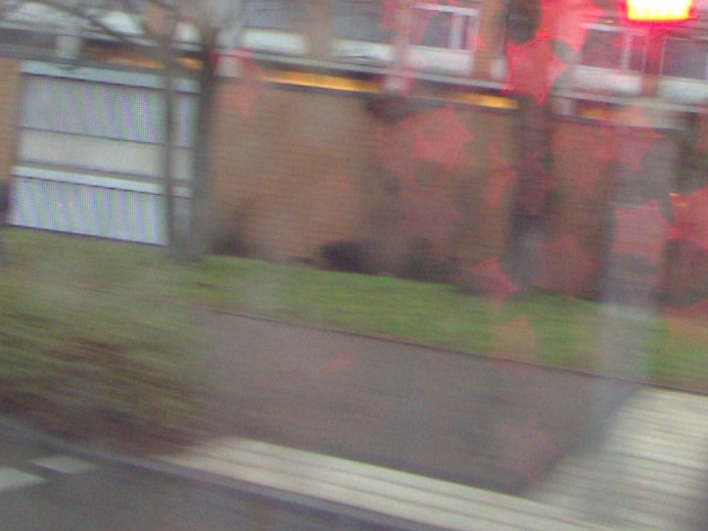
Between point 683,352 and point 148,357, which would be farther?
point 683,352

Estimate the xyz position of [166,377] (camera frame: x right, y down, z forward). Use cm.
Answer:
(-133, 77, 732)

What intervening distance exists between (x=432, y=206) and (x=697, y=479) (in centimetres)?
1890

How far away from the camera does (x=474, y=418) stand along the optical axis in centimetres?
875

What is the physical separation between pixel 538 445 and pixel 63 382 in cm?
366

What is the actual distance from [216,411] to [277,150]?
20944 mm

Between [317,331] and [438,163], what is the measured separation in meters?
15.2

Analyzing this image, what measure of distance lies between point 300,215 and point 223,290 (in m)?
12.2

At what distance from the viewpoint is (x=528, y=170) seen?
18251 mm

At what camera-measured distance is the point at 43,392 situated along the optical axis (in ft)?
24.0

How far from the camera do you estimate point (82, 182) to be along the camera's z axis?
2967cm

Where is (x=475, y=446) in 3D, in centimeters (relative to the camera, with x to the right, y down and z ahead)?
(96, 136, 782)

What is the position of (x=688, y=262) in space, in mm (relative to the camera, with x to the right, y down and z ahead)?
(8164, -60, 24103)

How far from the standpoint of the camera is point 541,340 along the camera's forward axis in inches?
534

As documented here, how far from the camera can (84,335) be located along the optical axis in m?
7.41

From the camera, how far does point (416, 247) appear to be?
27.9 m

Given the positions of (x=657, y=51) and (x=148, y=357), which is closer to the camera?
(x=657, y=51)

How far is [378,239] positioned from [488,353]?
1403 centimetres

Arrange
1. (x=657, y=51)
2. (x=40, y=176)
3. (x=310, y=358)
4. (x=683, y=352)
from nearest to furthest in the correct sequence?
(x=657, y=51)
(x=310, y=358)
(x=683, y=352)
(x=40, y=176)

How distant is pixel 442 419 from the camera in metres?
8.61

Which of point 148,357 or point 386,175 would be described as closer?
point 148,357

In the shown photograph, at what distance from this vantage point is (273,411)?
8299 millimetres

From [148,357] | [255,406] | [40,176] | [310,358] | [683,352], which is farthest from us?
[40,176]
